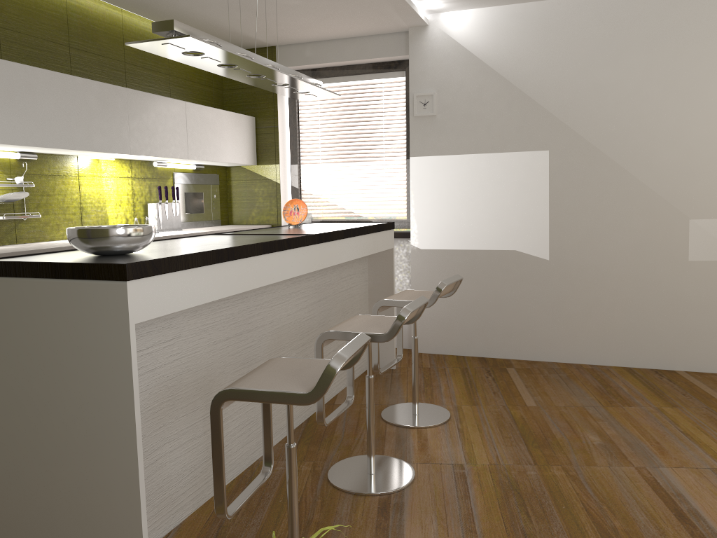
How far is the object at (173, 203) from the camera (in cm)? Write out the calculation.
Opposite edges: (172, 186), (174, 216)
True size ≈ 23.4 cm
Apparent size = √((174 − 172)² + (216 − 186)²) = 30 px
Focal length ≈ 620 px
Distance from the camera = focal length × true size / apparent size = 620 × 23.4 / 30 = 483.6 cm
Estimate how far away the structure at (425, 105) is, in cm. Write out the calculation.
Opposite edges: (425, 93), (425, 116)
True size ≈ 18.0 cm
Apparent size = 116 − 93 = 23 px
Distance from the camera = focal length × true size / apparent size = 620 × 18.0 / 23 = 485.2 cm
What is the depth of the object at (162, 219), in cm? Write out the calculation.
Opposite edges: (148, 217), (180, 217)
True size ≈ 24.6 cm
Apparent size = 180 − 148 = 32 px
Distance from the camera = focal length × true size / apparent size = 620 × 24.6 / 32 = 476.6 cm
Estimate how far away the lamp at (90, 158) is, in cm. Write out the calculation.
Opposite edges: (77, 157), (114, 160)
True size ≈ 25.2 cm
Apparent size = √((114 − 77)² + (160 − 157)²) = 37 px
Distance from the camera = focal length × true size / apparent size = 620 × 25.2 / 37 = 422.3 cm
